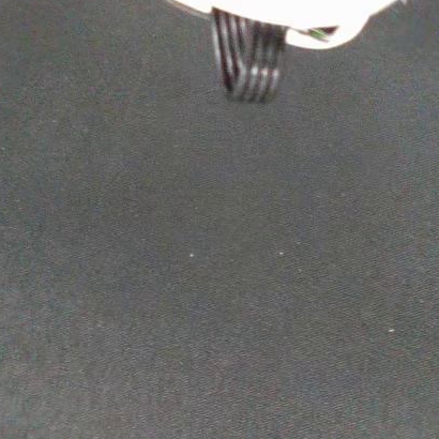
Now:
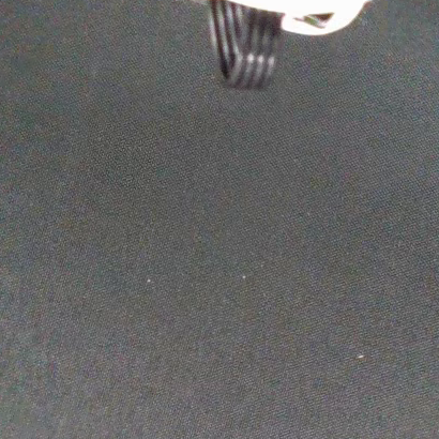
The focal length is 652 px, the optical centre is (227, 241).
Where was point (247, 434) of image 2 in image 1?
[282, 403]
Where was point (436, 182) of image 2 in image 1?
out of view
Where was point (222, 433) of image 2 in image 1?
[258, 401]
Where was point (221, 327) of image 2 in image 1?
[258, 300]
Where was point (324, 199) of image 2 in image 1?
[357, 181]
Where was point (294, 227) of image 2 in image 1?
[329, 207]
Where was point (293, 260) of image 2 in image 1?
[327, 238]
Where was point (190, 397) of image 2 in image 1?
[227, 367]
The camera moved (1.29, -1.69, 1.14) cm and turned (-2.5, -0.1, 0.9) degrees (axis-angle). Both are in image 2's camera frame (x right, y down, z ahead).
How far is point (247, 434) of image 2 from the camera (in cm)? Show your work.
Match in image 1: (282, 403)
Lens distortion: small
Corrected for the turn = (282, 403) rotated by (2.5, 0.1, -0.9) degrees = (285, 372)
Shift in y = 372 - 434 = -62 px
Pixels from centre = 372 - 241 = 131 px
Depth = (focal length * move down - pixels from centre * move ahead) / shift = (652 * (-1.69) - 131 * 1.14) / (-62) = (-1101.88 - 149.34) / (-62) = -1251.22 / (-62) = 20.2 cm
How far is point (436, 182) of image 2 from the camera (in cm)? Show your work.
Match in image 1: out of view, so can't triangulate
Depth by eye: about 20.7 cm
